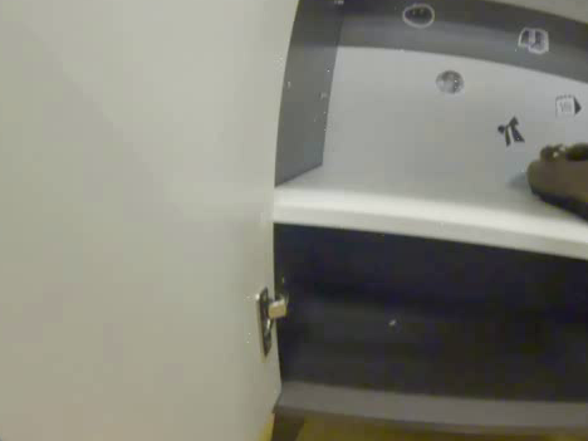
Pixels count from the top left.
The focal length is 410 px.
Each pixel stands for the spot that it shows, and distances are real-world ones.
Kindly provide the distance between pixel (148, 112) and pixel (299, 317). Best guess: 40.3 cm.
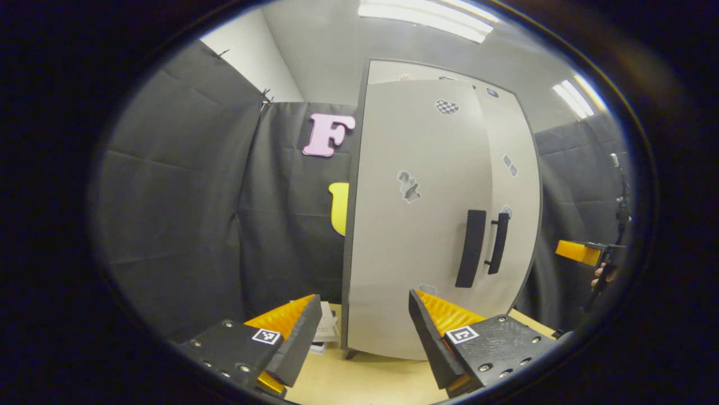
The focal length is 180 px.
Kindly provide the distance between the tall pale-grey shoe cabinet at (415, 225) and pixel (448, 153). Best guess: 18.0 cm.
